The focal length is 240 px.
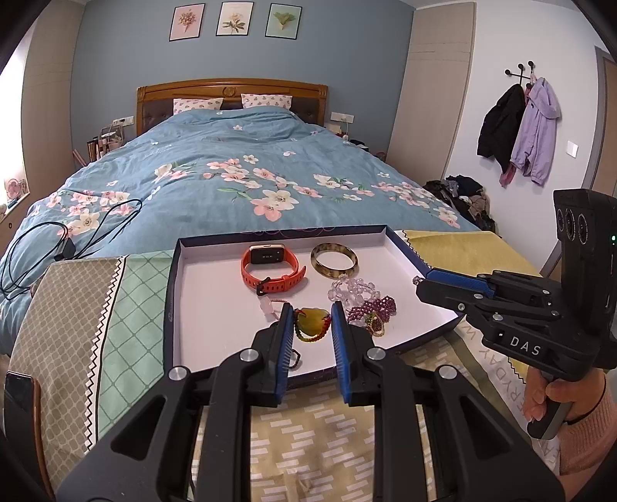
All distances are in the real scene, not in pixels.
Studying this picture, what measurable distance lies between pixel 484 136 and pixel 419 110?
3.017 feet

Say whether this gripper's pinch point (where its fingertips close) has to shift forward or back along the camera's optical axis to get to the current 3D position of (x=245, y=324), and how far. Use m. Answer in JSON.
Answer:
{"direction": "forward", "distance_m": 0.081}

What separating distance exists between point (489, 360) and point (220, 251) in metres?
0.355

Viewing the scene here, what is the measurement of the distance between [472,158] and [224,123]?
1896 millimetres

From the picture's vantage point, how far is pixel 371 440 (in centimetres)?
13.6

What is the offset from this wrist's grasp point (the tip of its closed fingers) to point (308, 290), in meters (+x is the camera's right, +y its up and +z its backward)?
(-0.003, -0.011, -0.131)

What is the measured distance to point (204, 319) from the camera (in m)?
0.207

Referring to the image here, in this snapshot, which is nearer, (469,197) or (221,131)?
(221,131)

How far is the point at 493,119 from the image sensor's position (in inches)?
43.16

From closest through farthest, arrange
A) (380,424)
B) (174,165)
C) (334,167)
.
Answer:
(380,424) → (174,165) → (334,167)

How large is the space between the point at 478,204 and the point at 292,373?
1.745 meters

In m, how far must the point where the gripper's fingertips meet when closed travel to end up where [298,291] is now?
0.129

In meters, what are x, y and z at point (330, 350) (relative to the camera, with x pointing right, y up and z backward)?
(0.018, -0.092, -0.204)

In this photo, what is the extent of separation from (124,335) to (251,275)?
0.152m

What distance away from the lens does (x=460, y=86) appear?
4.467 feet

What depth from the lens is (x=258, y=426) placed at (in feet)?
0.449

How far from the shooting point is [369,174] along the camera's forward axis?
100.3 centimetres

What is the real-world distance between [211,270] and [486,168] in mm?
1908

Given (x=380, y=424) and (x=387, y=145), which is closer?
(x=380, y=424)

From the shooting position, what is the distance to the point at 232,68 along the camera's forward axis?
1.585 meters

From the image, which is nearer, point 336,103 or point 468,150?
point 468,150

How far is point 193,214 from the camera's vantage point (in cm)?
44.7

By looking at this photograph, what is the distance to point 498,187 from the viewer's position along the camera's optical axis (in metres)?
1.279

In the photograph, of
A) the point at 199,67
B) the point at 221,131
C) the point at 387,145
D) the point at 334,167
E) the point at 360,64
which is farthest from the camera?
the point at 387,145

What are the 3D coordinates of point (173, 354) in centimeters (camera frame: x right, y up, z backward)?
(-10.9, -8.4, -15.2)

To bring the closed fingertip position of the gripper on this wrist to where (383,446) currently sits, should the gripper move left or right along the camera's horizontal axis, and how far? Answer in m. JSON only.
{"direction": "right", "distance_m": 0.018}

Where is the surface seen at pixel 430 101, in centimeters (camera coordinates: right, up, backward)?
(113.7, 140.4, -173.9)
